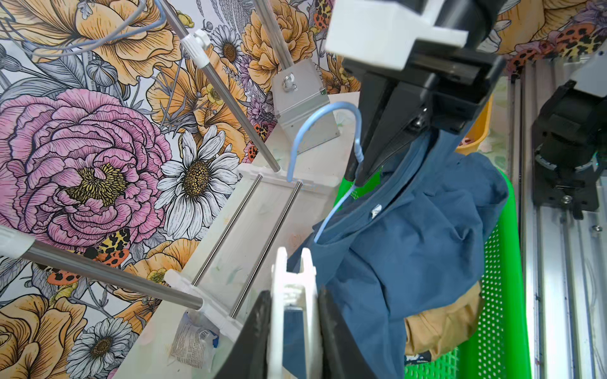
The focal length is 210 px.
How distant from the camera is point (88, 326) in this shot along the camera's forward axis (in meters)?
0.498

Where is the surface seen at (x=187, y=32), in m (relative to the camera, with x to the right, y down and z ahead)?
(-0.196, -0.253, 0.379)

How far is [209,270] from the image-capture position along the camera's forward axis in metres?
0.601

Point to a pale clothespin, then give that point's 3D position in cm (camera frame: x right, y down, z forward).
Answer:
[278, 296], at (-0.8, 4.4, 9.0)

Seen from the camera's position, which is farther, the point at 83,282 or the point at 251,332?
the point at 83,282

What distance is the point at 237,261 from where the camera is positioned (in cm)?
57.9

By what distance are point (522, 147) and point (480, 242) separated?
0.311 m

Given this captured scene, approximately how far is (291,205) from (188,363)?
0.394 meters

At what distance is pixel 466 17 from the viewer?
0.141 metres

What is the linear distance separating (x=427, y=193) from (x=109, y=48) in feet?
2.316

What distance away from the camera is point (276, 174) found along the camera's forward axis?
2.108 ft

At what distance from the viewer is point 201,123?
25.69 inches

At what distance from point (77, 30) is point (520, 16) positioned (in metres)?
0.977

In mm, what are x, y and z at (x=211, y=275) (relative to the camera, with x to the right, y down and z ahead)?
(-234, 238, 586)

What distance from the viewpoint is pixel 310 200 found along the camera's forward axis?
0.595 meters

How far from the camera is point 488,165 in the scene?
1.138 ft

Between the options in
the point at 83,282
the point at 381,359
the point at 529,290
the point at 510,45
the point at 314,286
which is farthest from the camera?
the point at 510,45

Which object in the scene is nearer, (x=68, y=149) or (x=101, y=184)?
(x=68, y=149)
